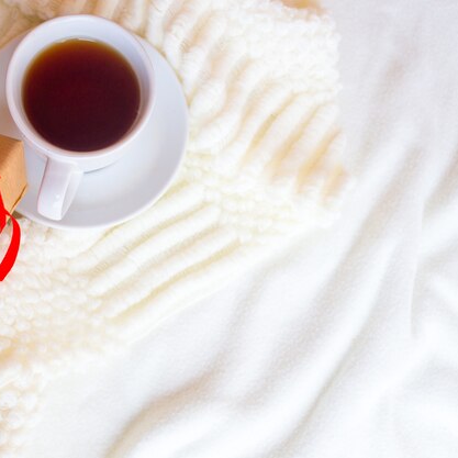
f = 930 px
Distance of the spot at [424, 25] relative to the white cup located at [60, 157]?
31.4 cm
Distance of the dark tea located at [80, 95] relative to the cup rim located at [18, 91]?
4.4 cm
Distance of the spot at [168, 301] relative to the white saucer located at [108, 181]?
9.7 cm
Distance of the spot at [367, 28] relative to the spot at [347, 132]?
8.4 cm
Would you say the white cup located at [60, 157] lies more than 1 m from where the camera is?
nope
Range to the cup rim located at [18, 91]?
58.6 cm
